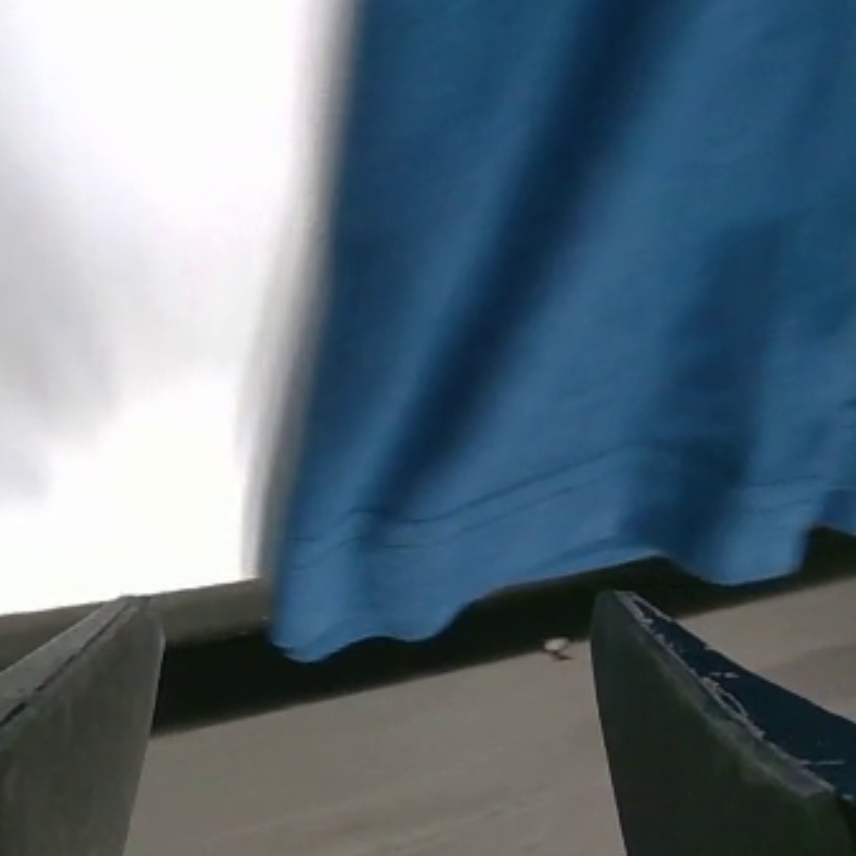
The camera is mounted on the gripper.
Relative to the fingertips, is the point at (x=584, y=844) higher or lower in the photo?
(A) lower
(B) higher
A
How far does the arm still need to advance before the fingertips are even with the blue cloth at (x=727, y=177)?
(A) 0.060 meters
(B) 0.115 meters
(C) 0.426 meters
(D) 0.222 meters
A
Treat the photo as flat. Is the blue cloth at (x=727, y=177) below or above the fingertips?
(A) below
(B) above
B
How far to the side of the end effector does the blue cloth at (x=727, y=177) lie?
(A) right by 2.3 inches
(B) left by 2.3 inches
A
